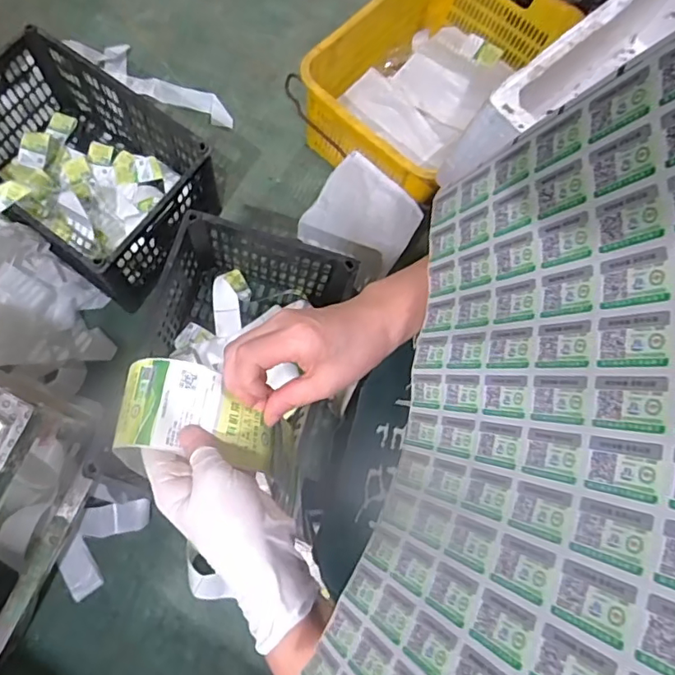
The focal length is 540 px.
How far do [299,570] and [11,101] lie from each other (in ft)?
4.46

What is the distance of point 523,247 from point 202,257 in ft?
3.58

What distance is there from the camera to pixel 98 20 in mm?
1445

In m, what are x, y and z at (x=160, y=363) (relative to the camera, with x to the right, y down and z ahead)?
(-0.127, 0.017, 0.369)

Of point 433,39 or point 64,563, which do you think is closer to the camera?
point 64,563

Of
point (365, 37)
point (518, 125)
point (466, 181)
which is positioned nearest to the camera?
point (466, 181)

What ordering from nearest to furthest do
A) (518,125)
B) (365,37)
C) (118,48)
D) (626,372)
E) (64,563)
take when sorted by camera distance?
(626,372) → (518,125) → (64,563) → (365,37) → (118,48)

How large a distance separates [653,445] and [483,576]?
3.04 inches

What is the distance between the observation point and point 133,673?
114.1cm

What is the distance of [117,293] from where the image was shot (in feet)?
4.10

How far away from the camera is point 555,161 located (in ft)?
0.73

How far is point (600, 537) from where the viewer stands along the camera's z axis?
183 mm

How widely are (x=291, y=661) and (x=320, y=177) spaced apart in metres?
1.20

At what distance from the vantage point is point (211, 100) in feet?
4.65

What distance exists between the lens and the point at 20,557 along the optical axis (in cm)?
102.4

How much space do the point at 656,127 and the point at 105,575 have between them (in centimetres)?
127.6

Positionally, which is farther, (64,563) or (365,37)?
(365,37)

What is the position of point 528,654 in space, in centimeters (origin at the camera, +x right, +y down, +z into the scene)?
(5.6, 9.6, 18.5)

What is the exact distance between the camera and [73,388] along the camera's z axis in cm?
118.6

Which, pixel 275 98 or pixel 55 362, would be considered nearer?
pixel 55 362

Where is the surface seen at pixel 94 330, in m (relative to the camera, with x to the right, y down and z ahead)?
(-0.595, -0.020, 1.233)

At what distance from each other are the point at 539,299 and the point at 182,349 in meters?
1.05

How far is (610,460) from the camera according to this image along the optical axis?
189 mm
